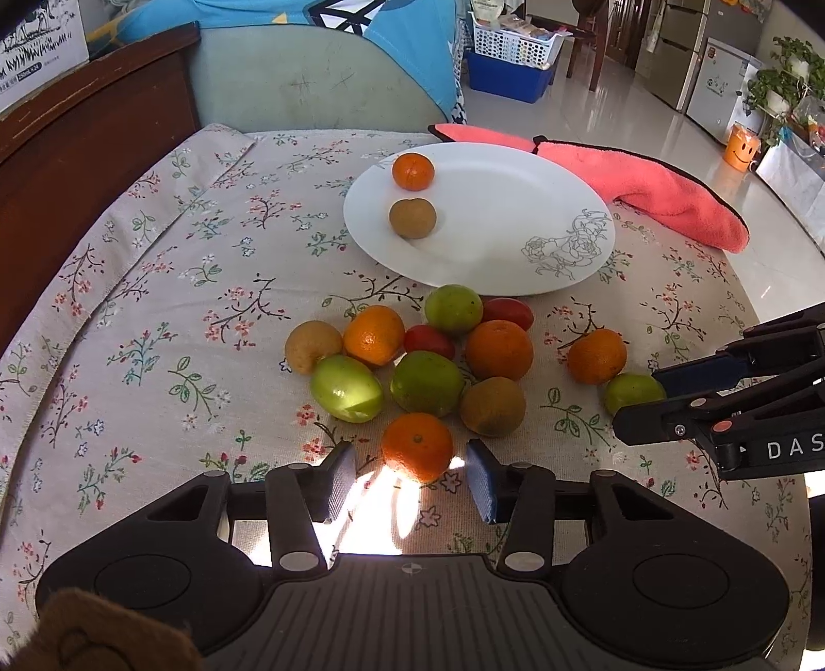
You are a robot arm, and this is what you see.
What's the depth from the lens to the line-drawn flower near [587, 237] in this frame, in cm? roughly 24.9 cm
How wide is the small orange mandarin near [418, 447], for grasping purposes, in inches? roughly 1.2 in
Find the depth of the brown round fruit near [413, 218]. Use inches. roughly 9.6 in
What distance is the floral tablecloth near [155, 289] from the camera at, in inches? roughly 9.2 in
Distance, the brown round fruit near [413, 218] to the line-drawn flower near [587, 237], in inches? roughly 5.0 in
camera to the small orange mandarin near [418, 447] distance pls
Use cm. roughly 15.2 cm
